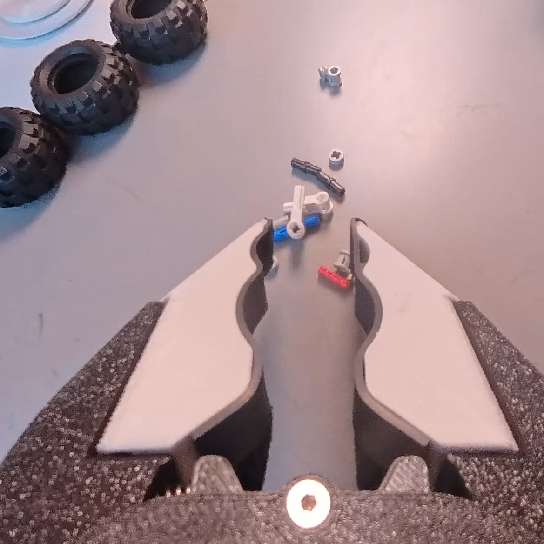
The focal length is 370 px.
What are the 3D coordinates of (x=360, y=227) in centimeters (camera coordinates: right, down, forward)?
(3.2, -1.6, 12.9)

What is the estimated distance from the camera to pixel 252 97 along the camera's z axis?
215mm

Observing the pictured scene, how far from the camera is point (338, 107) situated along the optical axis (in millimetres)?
198

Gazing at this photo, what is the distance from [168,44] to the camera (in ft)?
0.733

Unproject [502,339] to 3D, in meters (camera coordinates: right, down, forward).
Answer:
(0.053, 0.015, 0.079)

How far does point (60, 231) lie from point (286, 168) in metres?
0.125

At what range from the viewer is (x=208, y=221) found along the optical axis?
7.66 inches

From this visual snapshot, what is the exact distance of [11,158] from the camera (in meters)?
0.205

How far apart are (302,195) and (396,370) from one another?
116mm

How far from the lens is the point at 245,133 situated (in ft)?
0.682

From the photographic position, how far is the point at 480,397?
68 millimetres

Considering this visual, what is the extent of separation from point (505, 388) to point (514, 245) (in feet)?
0.350

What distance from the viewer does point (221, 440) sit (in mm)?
68

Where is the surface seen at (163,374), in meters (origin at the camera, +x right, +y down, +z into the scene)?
(-0.021, 0.021, 0.080)

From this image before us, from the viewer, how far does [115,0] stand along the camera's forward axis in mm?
230
